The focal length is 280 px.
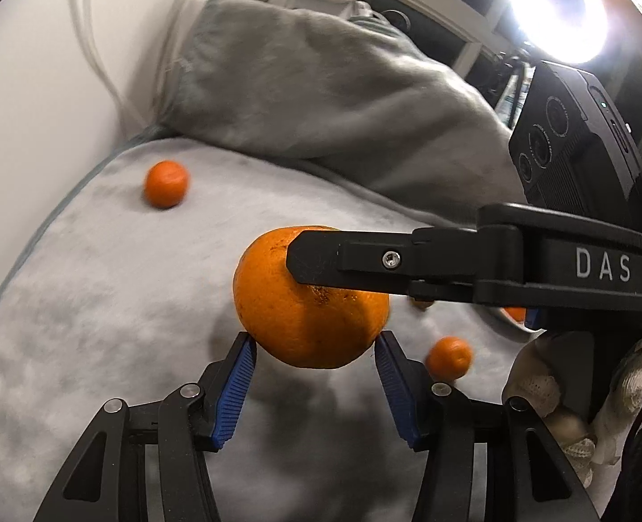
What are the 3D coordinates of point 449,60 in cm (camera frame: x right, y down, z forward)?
(53.3, -83.2, 81.7)

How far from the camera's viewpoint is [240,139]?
0.986 ft

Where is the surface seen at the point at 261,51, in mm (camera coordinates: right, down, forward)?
(-66, -236, 236)

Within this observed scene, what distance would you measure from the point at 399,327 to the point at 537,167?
16.3 cm

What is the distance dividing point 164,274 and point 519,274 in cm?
18.9

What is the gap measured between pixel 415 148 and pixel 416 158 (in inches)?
0.61

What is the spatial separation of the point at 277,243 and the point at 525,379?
12.2 centimetres

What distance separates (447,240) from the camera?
2.35 inches

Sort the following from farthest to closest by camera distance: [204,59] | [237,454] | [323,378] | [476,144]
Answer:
[476,144] > [204,59] > [323,378] > [237,454]

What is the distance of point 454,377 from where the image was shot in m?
0.187

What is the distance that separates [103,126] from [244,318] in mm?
264

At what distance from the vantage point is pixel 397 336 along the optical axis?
21.2cm

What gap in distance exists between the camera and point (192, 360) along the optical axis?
13.5 cm

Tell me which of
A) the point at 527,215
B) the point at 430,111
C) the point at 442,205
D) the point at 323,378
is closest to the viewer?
the point at 527,215

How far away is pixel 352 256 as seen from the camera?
0.080m

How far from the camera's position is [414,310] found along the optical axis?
0.243 meters

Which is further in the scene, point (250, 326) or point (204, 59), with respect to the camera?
point (204, 59)

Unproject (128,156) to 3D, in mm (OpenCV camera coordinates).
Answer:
(-202, -111, 221)

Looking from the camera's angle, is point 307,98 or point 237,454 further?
point 307,98

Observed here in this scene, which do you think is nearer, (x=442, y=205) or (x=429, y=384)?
(x=429, y=384)

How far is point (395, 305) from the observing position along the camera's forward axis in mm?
237

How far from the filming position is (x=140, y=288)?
0.149 metres

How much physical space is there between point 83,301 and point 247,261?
0.121 meters
